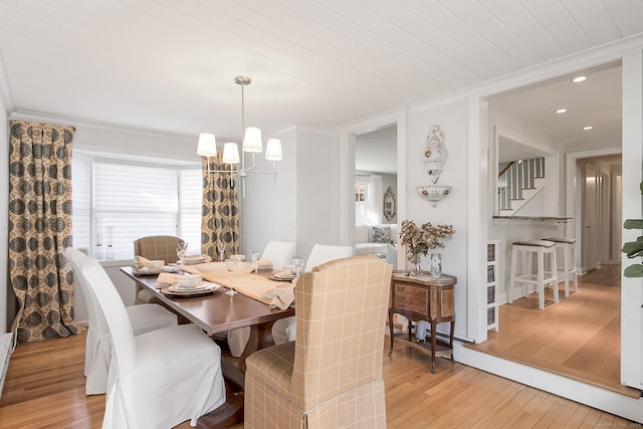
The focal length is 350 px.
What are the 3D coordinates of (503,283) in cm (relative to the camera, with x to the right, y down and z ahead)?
(219, 83, 421)

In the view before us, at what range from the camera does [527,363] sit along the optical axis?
253cm

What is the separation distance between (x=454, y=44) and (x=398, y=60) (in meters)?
0.38

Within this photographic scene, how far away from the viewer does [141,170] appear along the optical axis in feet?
15.0

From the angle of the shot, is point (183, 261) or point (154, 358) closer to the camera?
point (154, 358)

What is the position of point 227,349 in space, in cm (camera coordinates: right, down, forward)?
(-83, 120, 312)

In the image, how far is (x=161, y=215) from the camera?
4727mm

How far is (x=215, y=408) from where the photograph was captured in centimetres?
203

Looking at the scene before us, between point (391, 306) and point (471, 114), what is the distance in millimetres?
1776

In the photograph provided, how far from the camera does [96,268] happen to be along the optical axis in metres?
1.74

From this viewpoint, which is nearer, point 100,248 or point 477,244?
point 477,244

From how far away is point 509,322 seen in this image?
3.53 m

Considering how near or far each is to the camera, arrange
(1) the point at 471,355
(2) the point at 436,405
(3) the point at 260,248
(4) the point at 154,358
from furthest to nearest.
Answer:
1. (3) the point at 260,248
2. (1) the point at 471,355
3. (2) the point at 436,405
4. (4) the point at 154,358

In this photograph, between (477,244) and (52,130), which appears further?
(52,130)

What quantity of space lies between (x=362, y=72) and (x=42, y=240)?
3.51m

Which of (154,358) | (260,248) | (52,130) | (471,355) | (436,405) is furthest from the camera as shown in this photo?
(260,248)

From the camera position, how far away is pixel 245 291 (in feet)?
7.07

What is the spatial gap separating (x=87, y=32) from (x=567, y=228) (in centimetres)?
644

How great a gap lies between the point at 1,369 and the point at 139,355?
1280 mm

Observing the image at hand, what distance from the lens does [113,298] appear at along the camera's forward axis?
1740mm

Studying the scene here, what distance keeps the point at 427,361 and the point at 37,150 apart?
4.21 m

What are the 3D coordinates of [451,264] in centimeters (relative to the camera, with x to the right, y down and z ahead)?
(116, 45, 313)

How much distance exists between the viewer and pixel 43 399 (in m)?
2.31
